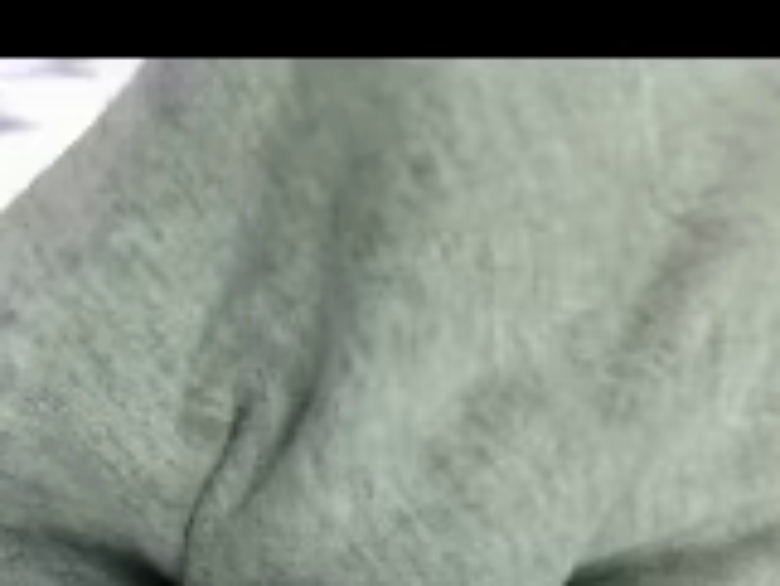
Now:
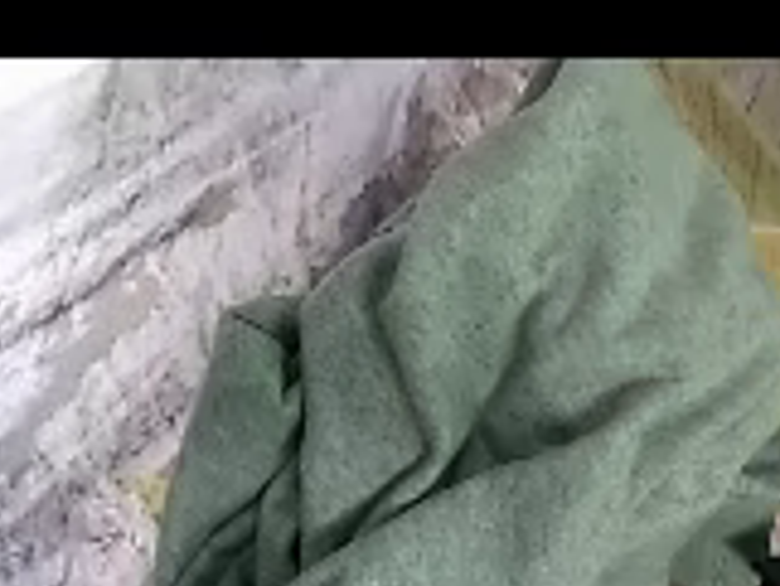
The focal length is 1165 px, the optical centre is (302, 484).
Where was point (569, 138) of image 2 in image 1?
out of view
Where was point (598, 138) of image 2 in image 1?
out of view
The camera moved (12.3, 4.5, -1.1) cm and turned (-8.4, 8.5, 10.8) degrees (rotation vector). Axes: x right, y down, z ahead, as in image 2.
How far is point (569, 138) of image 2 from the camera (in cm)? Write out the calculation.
Match in image 1: out of view, so can't triangulate
Depth ≈ 30.5 cm
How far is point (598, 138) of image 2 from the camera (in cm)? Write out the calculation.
Match in image 1: out of view, so can't triangulate
Depth ≈ 31.1 cm
